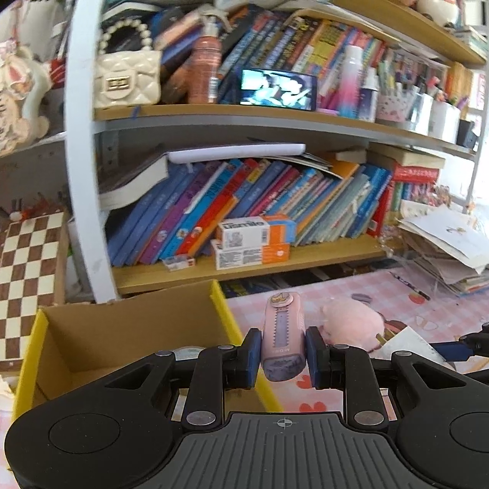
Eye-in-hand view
To reach where the yellow cardboard box located at x=224, y=307 sits, must the pink oblong case located at x=284, y=338 move closer to the camera or farther from the camera?
Options: farther | closer
farther

Is the 0.039 metres opening of the gripper too small for the pink oblong case located at x=284, y=338?
Options: Yes | No
No

